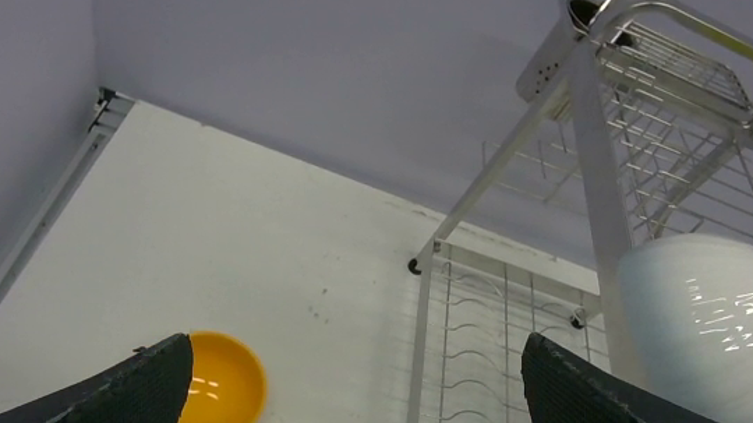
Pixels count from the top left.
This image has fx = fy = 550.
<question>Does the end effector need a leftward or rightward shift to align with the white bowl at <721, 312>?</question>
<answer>right</answer>
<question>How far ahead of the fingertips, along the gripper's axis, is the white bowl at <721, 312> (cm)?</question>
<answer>7</answer>
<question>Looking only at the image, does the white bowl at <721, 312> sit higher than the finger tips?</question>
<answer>yes</answer>
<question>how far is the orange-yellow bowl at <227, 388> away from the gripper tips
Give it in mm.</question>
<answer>415</answer>
